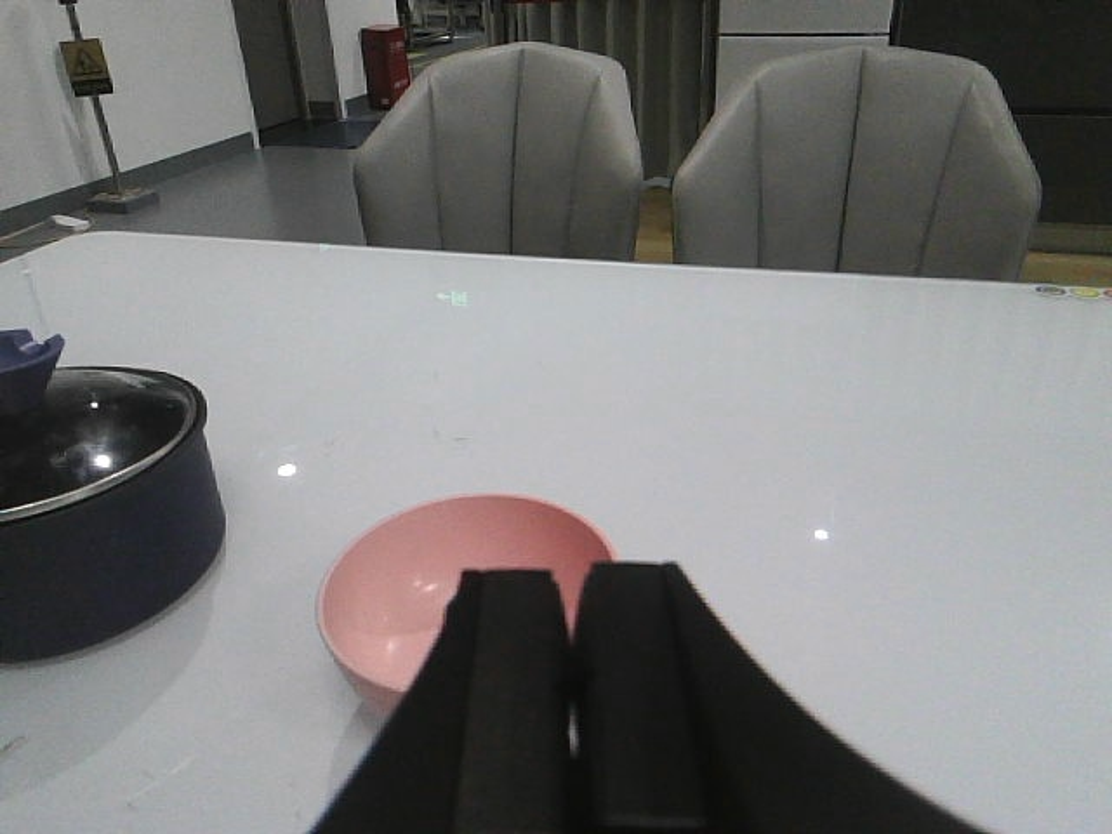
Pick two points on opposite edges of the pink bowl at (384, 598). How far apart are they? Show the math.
Real span ≈ 13.0 cm
Edge pixels: (327, 642), (585, 520)
Span in the image = √((585 − 327)² + (642 − 520)²) = 285 px
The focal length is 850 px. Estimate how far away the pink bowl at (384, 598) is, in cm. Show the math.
Depth = focal length × real span / span in the image = 850 × 13.0 / 285 = 38.8 cm
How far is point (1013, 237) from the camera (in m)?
1.091
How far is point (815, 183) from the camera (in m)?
1.258
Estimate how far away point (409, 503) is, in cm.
53.8
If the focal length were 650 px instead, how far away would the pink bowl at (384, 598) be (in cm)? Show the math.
Depth = focal length × real span / span in the image = 650 × 13.0 / 285 = 29.6 cm
